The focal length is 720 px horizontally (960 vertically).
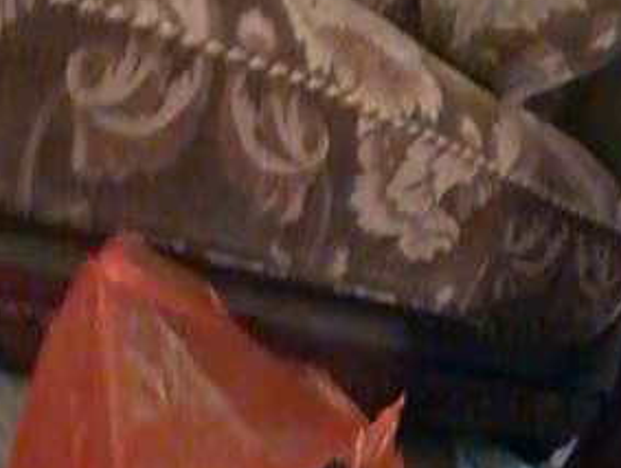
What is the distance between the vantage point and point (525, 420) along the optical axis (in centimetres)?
133.2

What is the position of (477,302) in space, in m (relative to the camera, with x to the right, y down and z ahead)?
(0.231, 0.071, 0.989)

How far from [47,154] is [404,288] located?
0.455 m

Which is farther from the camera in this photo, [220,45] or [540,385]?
[540,385]

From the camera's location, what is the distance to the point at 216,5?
2.319ft

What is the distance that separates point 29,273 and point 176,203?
0.198m

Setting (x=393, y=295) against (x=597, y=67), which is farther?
(x=597, y=67)

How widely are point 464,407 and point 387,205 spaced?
48.6cm

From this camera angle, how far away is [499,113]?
1.007 metres

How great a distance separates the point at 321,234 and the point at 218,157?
15.0 cm

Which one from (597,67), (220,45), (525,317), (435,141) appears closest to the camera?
(220,45)

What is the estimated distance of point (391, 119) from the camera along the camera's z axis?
830 millimetres

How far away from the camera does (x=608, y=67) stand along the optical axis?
50.35 inches

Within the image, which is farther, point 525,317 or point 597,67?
point 597,67

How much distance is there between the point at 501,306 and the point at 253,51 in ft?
1.609

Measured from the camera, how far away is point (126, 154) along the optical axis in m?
0.681

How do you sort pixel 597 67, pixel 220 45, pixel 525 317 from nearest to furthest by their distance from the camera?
pixel 220 45 < pixel 525 317 < pixel 597 67

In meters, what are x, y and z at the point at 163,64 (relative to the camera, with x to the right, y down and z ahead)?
(-0.138, -0.119, 0.675)

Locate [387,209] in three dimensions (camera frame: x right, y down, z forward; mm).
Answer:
(92, -22, 855)

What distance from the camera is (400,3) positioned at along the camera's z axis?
1468 millimetres

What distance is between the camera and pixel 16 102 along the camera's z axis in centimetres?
62.1

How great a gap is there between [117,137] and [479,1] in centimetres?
87.5

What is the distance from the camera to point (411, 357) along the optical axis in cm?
113.5
